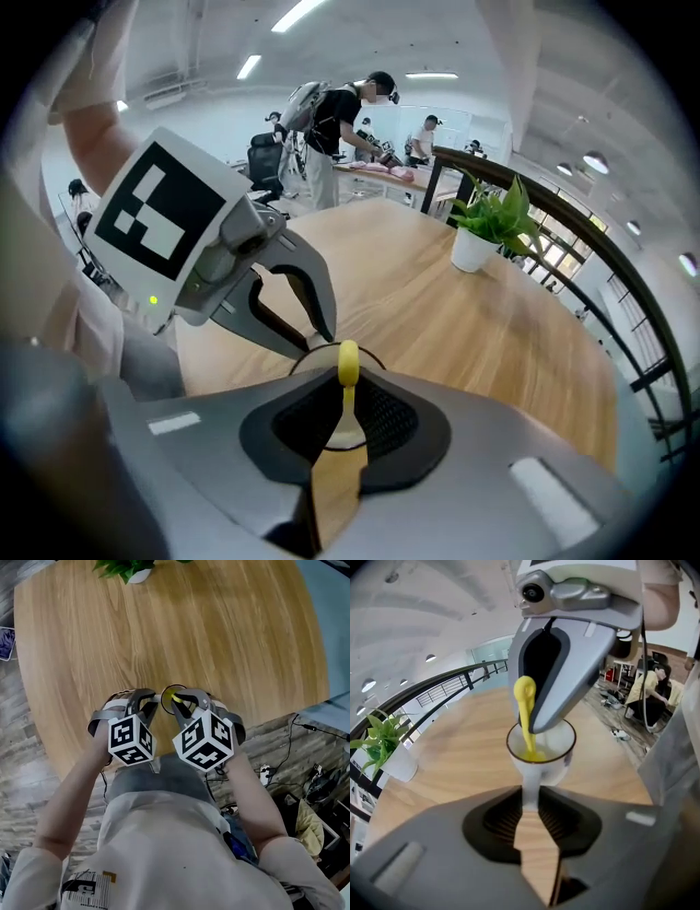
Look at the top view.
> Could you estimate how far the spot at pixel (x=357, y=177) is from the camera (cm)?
The z-distance from the camera to the spot at pixel (x=357, y=177) is 125.6 centimeters.
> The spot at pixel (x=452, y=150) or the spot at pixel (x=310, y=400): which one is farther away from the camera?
In this photo, of the spot at pixel (x=452, y=150) and the spot at pixel (x=310, y=400), the more distant one is the spot at pixel (x=452, y=150).
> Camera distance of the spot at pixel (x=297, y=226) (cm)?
Measured from the camera, the spot at pixel (x=297, y=226) is 47.6 centimeters away.
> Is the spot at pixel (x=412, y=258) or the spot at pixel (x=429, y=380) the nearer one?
In the depth comparison of the spot at pixel (x=412, y=258) and the spot at pixel (x=429, y=380), the closer one is the spot at pixel (x=429, y=380).
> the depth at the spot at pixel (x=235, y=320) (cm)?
The camera sees the spot at pixel (x=235, y=320) at a depth of 11.3 centimeters.
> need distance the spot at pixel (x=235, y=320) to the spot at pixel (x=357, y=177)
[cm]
A straight line from the spot at pixel (x=235, y=320) to the spot at pixel (x=357, y=177) would be 148.2 centimeters long.
